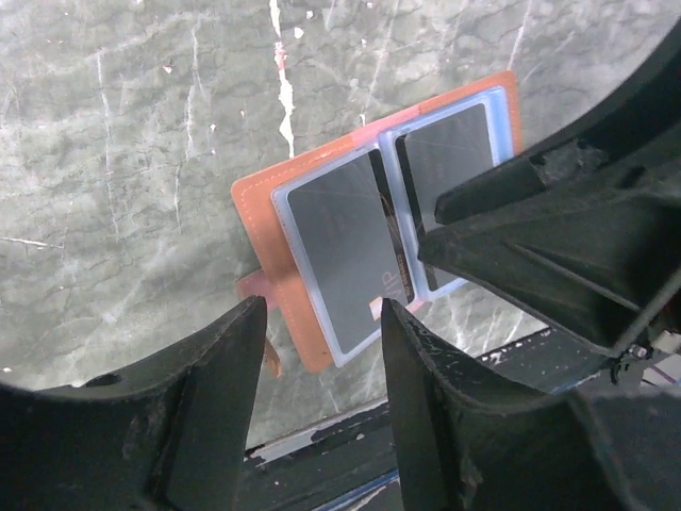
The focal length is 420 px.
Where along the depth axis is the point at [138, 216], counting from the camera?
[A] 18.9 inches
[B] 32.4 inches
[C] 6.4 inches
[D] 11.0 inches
C
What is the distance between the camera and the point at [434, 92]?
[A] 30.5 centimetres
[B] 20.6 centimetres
B
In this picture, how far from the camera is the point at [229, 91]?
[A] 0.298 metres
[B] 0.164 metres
B
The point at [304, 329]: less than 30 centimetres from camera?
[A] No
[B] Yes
B
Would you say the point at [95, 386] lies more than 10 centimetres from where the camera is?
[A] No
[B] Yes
A
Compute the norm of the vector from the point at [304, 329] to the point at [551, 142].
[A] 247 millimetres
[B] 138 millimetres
B
